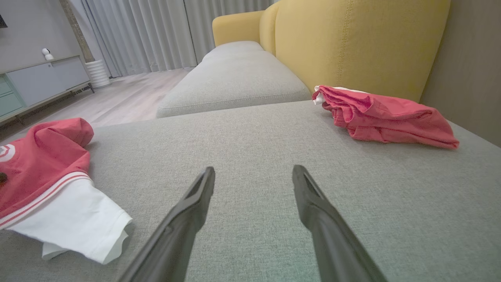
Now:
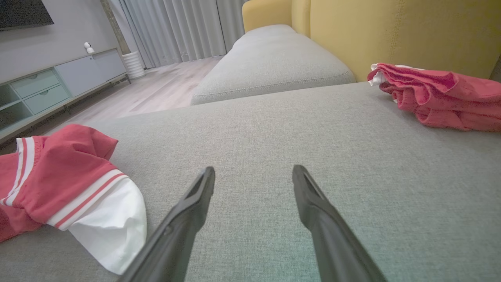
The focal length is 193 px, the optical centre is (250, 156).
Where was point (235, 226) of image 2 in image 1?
hidden
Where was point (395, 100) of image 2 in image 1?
[333, 117]
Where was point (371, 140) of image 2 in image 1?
[309, 152]
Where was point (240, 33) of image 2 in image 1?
[211, 46]
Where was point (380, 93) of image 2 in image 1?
[323, 110]
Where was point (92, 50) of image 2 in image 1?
[51, 57]
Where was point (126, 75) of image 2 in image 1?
[89, 84]
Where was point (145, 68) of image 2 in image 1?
[110, 77]
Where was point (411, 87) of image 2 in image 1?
[341, 108]
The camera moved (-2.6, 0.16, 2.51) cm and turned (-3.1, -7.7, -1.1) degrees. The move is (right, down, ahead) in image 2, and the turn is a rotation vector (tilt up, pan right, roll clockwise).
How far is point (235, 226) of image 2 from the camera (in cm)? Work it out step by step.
Match in image 1: hidden, so can't triangulate
Estimated depth ~ 16.8 cm
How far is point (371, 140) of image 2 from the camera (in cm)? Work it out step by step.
Match in image 1: (309, 152)
Lens distortion: small
With the camera's turn undone = (309, 152) rotated by (3.1, 7.7, 1.1) degrees = (339, 142)
Parallax in x = 339 - 371 = -32 px
Pixels from centre = 339 - 250 = 89 px
Depth = (focal length * move right - pixels from centre * move ahead) / parallax = (193 * (-2.6) - 89 * 2.51) / (-32) = (-501.8 - 223.39) / (-32) = -725.19 / (-32) = 22.7 cm
